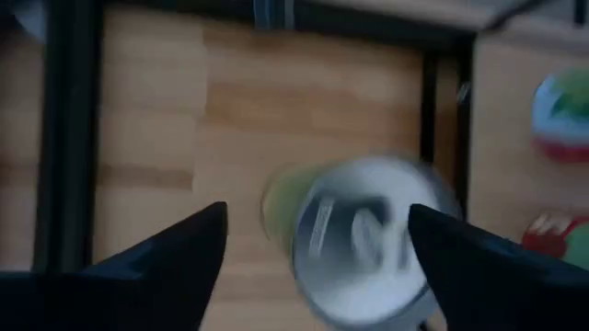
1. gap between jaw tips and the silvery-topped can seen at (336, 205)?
Estimated at 0.7 centimetres.
